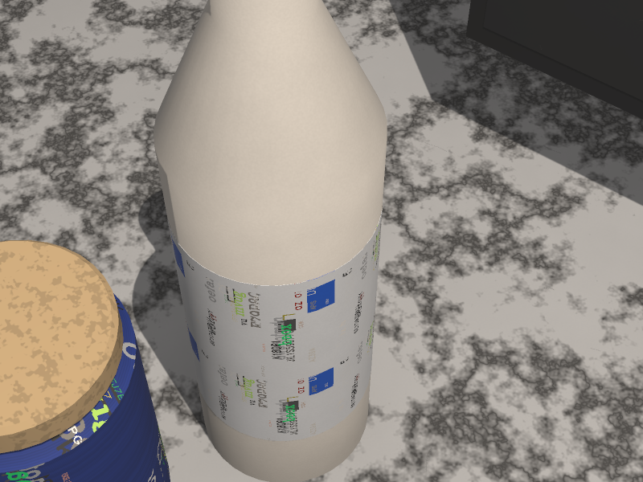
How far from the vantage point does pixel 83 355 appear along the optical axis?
354mm

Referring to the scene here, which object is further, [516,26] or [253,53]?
[516,26]

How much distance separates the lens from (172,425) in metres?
0.49

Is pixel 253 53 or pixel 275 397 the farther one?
pixel 275 397

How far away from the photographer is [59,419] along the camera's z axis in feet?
1.13

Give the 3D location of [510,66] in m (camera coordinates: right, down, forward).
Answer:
(0.113, -0.104, 0.634)

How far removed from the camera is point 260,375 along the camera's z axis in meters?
0.40

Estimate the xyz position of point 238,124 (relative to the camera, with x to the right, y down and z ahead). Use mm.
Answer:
(-24, -34, 310)

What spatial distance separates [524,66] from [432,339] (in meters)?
0.20

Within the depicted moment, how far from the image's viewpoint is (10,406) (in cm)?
34.2

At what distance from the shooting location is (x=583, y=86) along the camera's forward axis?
0.51 metres

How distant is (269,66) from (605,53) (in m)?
0.24

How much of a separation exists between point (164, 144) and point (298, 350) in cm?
9.6

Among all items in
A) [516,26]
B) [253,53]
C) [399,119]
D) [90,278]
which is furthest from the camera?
[399,119]

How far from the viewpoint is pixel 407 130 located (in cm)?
60.2

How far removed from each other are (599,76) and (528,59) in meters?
0.04

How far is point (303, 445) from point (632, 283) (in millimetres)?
199

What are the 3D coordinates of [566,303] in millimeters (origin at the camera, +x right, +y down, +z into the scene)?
(122, 31, 529)

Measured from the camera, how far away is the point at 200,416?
49.0 cm

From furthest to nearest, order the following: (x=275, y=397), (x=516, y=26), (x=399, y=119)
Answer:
(x=399, y=119), (x=516, y=26), (x=275, y=397)

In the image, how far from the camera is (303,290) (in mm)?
356

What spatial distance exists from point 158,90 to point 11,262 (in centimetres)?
26.3
